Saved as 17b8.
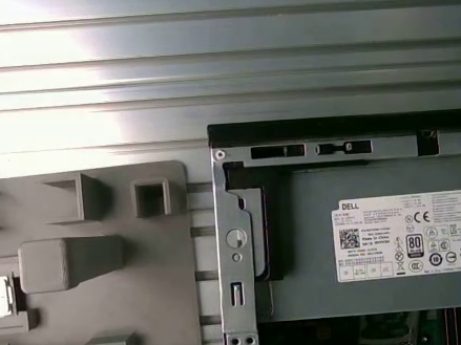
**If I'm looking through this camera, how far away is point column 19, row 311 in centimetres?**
Looks like 35.2 centimeters.

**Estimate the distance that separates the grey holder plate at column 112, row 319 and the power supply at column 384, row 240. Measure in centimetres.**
Approximately 25.2 centimeters.

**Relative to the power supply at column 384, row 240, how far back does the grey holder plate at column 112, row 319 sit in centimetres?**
Looks like 14.4 centimeters.

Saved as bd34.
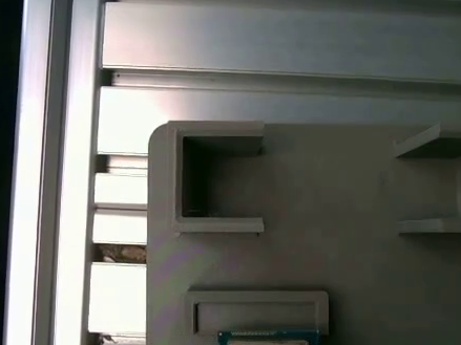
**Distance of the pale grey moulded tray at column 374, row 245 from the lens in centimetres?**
It's about 17.6 centimeters away.

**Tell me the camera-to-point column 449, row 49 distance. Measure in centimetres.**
Roughly 19.6 centimeters.

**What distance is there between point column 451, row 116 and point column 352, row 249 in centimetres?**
My estimate is 7.9 centimeters.

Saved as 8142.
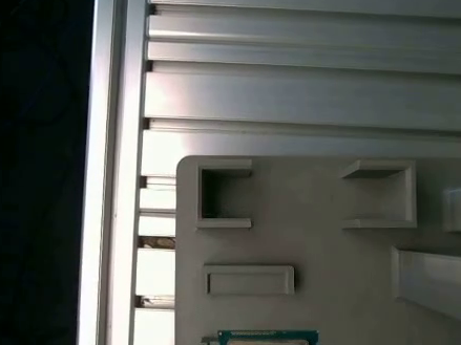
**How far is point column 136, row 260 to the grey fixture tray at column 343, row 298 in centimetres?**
It comes to 13.8 centimeters.

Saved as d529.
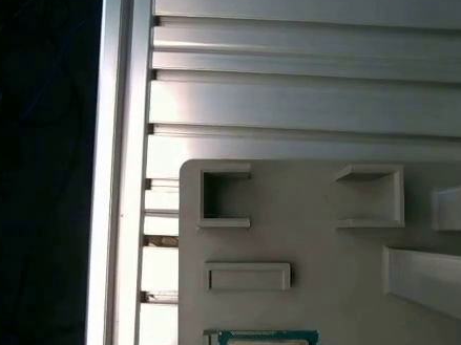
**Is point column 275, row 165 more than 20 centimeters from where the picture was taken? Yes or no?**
yes

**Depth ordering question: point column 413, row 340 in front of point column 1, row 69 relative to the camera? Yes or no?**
yes

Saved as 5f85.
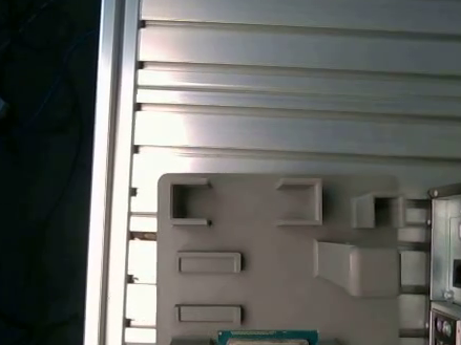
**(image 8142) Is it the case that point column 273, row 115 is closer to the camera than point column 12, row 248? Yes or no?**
yes

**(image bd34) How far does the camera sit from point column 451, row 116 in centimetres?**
Close to 19.2 centimeters.

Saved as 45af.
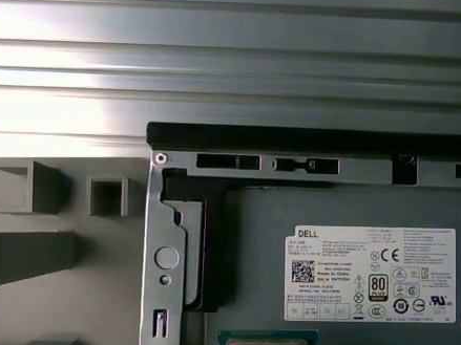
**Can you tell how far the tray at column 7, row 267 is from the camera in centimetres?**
About 22.2 centimeters.

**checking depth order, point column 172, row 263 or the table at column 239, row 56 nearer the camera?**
Point column 172, row 263 sits closer.

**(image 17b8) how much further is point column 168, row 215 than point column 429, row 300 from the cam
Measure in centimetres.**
The gap is 16.0 centimeters.

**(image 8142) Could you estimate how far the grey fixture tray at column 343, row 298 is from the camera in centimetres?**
Looks like 26.2 centimeters.

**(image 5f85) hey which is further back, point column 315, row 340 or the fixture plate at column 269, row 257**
It's the fixture plate at column 269, row 257.

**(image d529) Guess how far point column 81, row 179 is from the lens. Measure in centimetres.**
Its depth is about 115.3 centimeters.

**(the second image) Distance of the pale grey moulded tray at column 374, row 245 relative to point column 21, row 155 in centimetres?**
16.1 centimeters or so.

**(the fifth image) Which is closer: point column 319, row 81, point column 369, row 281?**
I'd say point column 369, row 281.

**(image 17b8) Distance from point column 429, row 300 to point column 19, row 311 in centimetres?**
Estimated: 32.6 centimeters.

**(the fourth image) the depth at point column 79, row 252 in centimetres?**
Estimated at 112.5 centimeters.

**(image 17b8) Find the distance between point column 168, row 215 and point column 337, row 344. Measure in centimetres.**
About 18.2 centimeters.

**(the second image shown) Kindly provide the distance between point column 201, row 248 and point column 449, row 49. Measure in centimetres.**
14.6 centimeters

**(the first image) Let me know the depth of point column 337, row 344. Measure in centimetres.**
The depth is 33.3 centimeters.

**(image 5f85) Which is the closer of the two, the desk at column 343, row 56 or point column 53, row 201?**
The desk at column 343, row 56, by the look of it.

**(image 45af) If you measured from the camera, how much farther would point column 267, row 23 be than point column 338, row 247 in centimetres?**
Looks like 18.3 centimeters.

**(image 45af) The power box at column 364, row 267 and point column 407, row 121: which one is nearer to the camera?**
The power box at column 364, row 267, by the look of it.

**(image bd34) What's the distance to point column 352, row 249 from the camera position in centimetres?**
It's 17.6 centimeters away.

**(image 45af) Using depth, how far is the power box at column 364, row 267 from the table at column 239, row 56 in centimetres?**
They're about 23.4 centimeters apart.

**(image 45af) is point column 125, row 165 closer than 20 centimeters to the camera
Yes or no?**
no

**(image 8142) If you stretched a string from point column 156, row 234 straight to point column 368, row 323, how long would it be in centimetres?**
It's about 15.1 centimeters.

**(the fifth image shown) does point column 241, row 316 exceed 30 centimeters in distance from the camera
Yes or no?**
yes

